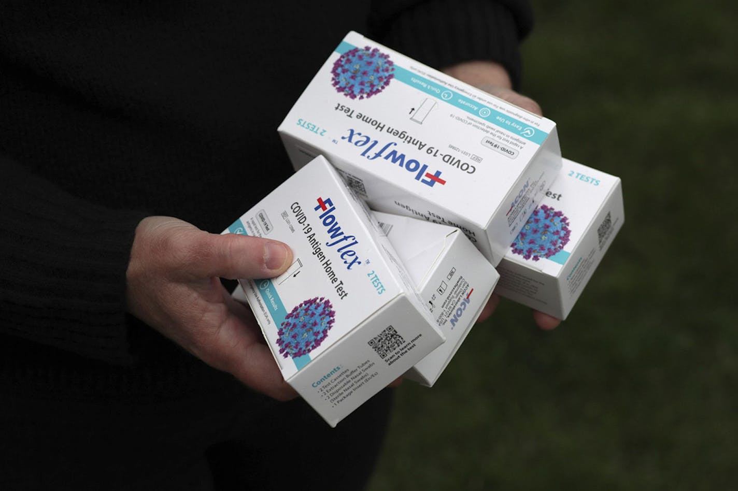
Distance of point 46,287 from the lens?
(A) 52.8 centimeters
(B) 27.3 centimeters
Answer:
A
For this image, determine the depth of the flowflex box seen at 424,142.
(A) 109.4 centimeters
(B) 29.7 centimeters
(C) 57.0 centimeters
Answer:
C
Tell me the distance from the viewpoint to point 273,160.
(A) 279.9 centimeters
(B) 27.8 centimeters
(C) 129.6 centimeters
(D) 60.0 centimeters
Answer:
D
Guess how far point 30,57 is from the lens.
(A) 114.4 centimeters
(B) 53.0 centimeters
Answer:
B
